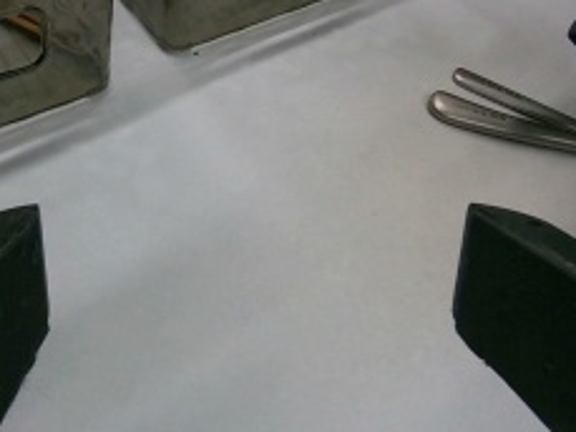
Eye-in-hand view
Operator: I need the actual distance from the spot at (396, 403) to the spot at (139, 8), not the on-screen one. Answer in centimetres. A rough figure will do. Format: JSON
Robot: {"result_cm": 22}
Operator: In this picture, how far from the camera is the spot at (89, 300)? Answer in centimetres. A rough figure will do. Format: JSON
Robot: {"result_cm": 20}
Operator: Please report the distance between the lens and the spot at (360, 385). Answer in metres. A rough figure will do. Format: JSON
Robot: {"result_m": 0.22}
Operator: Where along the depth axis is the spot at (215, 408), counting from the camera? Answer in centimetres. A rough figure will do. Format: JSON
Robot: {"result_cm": 19}
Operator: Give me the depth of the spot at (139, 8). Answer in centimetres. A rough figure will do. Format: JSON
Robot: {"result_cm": 27}
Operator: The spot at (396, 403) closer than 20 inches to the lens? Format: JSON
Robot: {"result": true}
